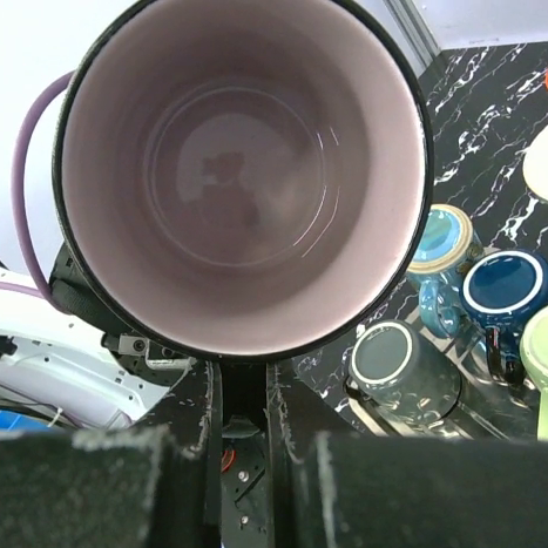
- Set the gripper width for the dark grey mug at x=397, y=366: how wide is it?
- I'd estimate 8.5cm.
- Report the longest visible dimension of the dark grey mug at x=397, y=366.
- That's around 12.2cm.
